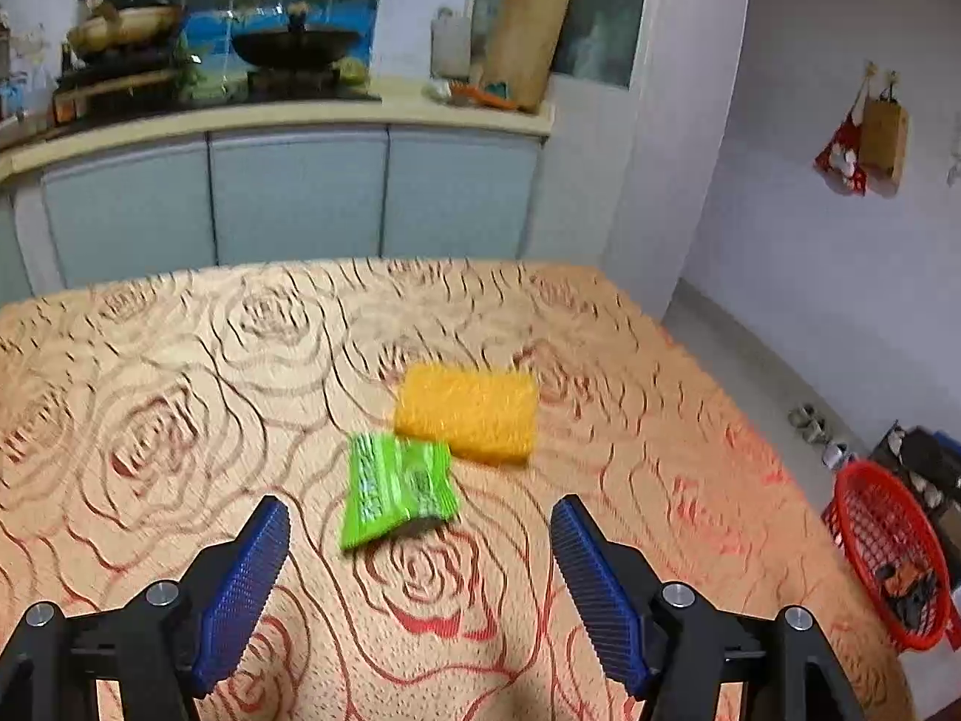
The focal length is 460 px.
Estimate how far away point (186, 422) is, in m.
0.241
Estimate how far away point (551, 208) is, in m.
0.984
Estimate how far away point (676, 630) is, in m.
0.062
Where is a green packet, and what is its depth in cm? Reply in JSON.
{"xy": [398, 481], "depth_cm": 19.5}
